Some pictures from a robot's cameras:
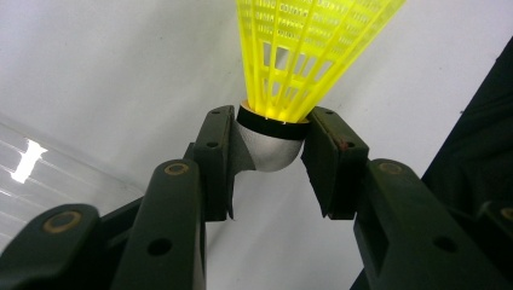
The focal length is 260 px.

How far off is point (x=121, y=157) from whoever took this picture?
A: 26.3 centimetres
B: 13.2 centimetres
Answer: B
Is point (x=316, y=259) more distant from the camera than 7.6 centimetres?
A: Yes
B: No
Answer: A
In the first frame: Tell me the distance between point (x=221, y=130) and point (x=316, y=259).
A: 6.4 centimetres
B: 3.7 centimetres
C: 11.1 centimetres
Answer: C
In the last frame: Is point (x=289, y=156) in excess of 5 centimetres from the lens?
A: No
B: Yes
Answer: B
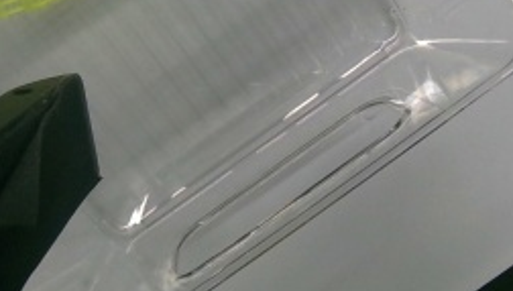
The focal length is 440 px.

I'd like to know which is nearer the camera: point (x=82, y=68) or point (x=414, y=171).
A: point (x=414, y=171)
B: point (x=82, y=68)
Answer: B
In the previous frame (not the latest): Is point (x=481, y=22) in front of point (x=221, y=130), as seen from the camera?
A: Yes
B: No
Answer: B
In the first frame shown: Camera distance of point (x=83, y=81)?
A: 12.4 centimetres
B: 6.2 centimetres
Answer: A
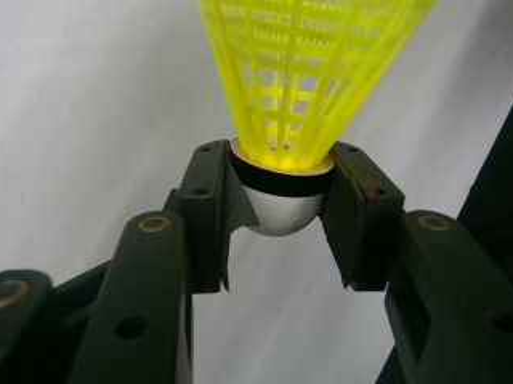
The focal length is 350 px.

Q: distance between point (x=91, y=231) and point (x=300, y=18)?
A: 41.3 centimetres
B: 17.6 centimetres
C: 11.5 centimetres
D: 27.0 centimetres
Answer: C
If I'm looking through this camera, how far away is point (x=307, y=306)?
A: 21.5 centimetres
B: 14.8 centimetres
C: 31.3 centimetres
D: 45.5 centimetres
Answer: B
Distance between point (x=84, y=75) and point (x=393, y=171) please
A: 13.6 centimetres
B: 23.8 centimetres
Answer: A
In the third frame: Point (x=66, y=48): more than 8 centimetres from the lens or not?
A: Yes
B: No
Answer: A
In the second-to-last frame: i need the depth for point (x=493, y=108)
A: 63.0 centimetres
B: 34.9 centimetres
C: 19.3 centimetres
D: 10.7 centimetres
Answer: C
